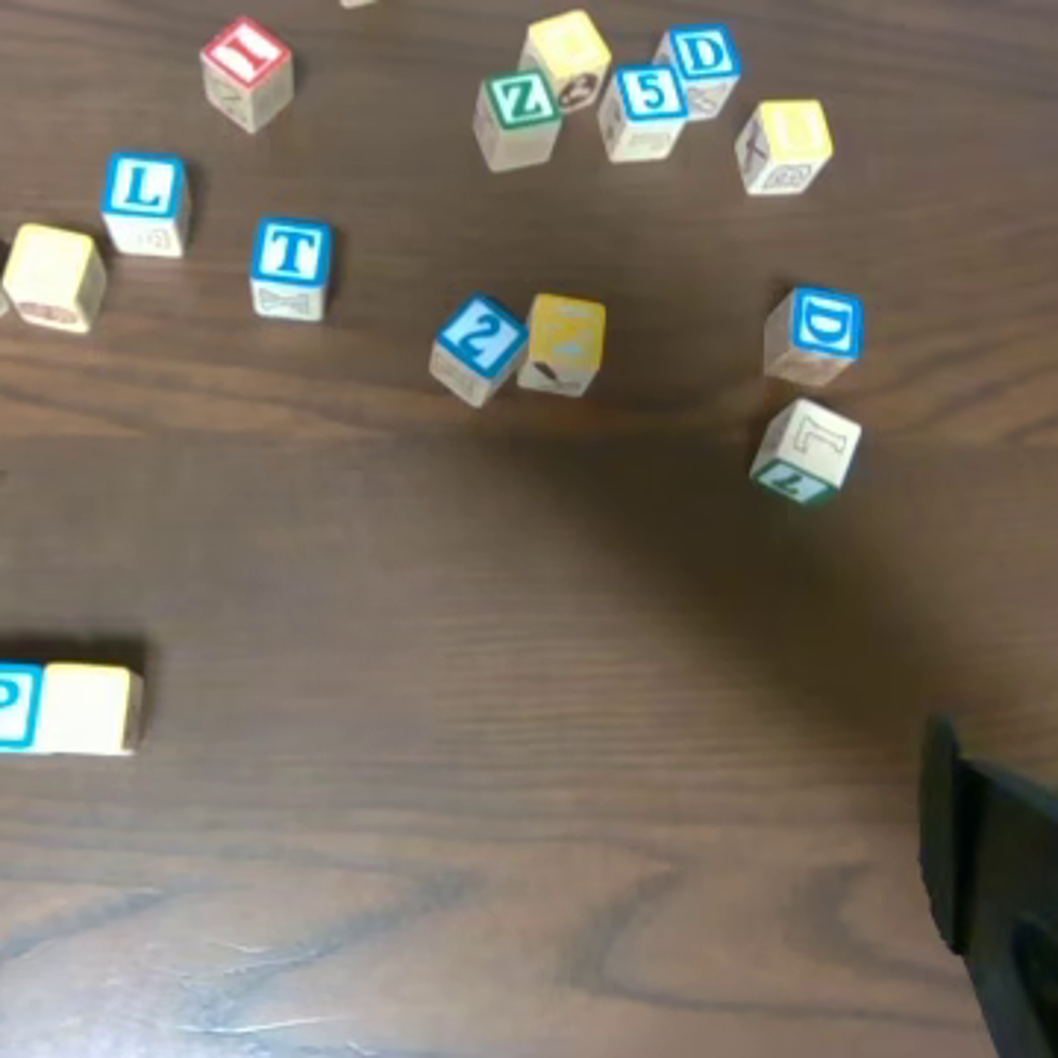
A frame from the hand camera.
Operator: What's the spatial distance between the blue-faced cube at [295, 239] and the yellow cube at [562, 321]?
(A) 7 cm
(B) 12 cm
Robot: (B)
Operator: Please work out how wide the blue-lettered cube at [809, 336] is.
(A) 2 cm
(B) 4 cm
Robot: (B)
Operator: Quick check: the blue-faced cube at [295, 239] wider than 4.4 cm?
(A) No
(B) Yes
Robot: (A)
